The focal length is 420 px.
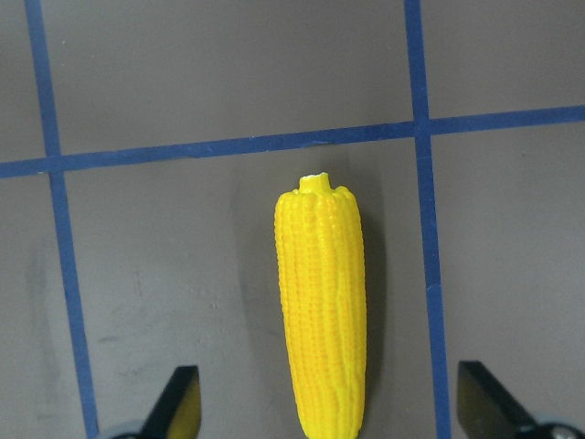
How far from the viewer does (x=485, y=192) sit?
0.267 meters

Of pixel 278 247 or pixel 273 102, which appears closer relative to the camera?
pixel 278 247

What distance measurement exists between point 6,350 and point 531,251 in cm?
35.1

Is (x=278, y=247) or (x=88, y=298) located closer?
(x=278, y=247)

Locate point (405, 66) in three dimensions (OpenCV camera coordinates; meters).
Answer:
(0.068, -0.095, 0.259)

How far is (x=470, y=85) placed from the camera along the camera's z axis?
10.23 inches

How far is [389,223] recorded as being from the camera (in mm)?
270

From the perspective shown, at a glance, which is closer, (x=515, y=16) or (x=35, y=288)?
(x=515, y=16)

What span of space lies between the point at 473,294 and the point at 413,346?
0.168ft

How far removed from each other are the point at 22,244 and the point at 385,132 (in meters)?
0.245

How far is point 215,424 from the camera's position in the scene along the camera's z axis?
286 millimetres

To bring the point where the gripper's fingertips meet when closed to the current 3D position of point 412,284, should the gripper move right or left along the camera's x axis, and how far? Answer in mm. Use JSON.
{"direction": "right", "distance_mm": 64}

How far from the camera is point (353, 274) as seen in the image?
0.770 feet

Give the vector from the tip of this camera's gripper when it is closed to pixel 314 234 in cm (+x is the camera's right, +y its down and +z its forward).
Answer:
(-0.1, -5.1, 6.7)

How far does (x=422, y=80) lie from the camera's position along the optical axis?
26.0 cm

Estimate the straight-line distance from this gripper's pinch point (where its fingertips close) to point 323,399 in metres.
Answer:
0.090

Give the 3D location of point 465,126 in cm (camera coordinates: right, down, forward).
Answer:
(10.7, -5.9, 26.3)

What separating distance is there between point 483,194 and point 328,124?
0.352 feet

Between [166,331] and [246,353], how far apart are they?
54 mm

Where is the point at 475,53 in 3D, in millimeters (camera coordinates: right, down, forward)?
(111, -102, 258)

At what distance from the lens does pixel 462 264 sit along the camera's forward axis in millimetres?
272

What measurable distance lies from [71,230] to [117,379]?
10.4cm

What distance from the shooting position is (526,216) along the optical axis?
268mm

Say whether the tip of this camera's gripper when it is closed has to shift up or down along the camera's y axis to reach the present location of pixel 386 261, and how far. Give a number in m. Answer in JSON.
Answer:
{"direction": "up", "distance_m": 0.032}

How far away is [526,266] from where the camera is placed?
0.271 metres
